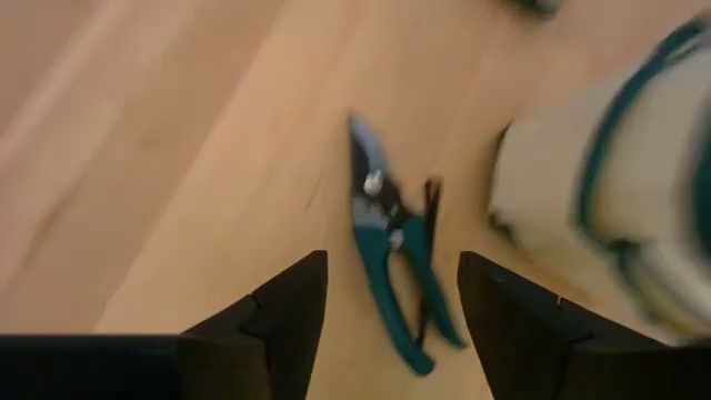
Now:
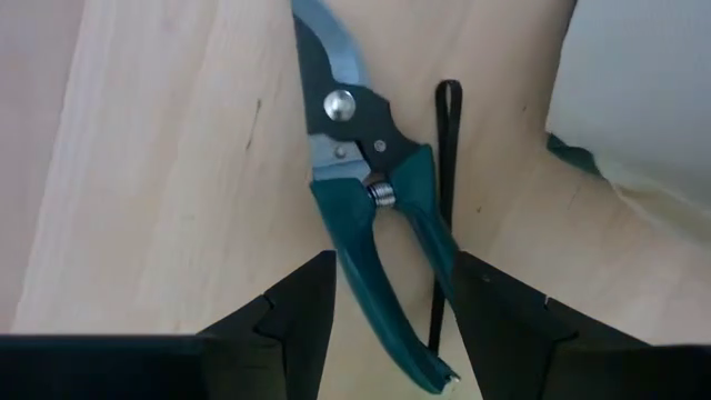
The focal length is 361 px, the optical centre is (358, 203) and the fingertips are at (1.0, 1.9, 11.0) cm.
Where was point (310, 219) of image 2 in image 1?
[345, 259]
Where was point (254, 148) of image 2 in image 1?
[311, 207]
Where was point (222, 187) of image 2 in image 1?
[285, 231]
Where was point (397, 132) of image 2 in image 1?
[402, 206]
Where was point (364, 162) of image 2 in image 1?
[386, 218]
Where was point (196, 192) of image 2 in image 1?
[266, 233]
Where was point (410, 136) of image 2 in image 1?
[410, 210]
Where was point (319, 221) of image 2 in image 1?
[355, 255]
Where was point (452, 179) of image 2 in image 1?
[432, 241]
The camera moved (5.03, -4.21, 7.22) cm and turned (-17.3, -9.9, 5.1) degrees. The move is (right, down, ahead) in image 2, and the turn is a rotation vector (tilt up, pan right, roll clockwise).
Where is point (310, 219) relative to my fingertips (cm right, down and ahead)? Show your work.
In image 1: (345, 259)
Lens distortion: small
Corrected for the turn = (345, 259) rotated by (17.3, 9.9, -5.1) degrees = (408, 147)
Parallax in x = 408 − 310 = 98 px
Pixels from centre = 408 − 358 = 50 px
Depth = (focal length × move right − pixels from centre × move ahead) / parallax = (361 × 5.03 − 50 × 7.22) / 98 = (1815.83 − 361) / 98 = 1454.83 / 98 = 14.8 cm
Right of the camera = (x − centre x) × depth / focal length = (310 − 358) × 14.8 / 361 = -2.0 cm
Down from the camera = (y − centre y) × depth / focal length = (219 − 203) × 14.8 / 361 = 0.7 cm
Offset = (right, down, depth) − fingertips = (-2.0, 0.7, 14.8) − (1.0, 1.9, 11.0) = (-3.0, -1.2, 3.8) cm
Between the fingers? no
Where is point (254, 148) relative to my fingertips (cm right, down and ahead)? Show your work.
In image 1: (311, 207)
Lens distortion: small
Corrected for the turn = (311, 207) rotated by (17.3, 9.9, -5.1) degrees = (369, 97)
Parallax in x = 369 − 254 = 115 px
Pixels from centre = 369 − 358 = 11 px
Depth = (focal length × move right − pixels from centre × move ahead) / parallax = (361 × 5.03 − 11 × 7.22) / 115 = (1815.83 − 79.42) / 115 = 1736.41 / 115 = 15.1 cm
Right of the camera = (x − centre x) × depth / focal length = (254 − 358) × 15.1 / 361 = -4.4 cm
Down from the camera = (y − centre y) × depth / focal length = (148 − 203) × 15.1 / 361 = -2.3 cm
Offset = (right, down, depth) − fingertips = (-4.4, -2.3, 15.1) − (1.0, 1.9, 11.0) = (-5.4, -4.2, 4.1) cm
Between the fingers? no
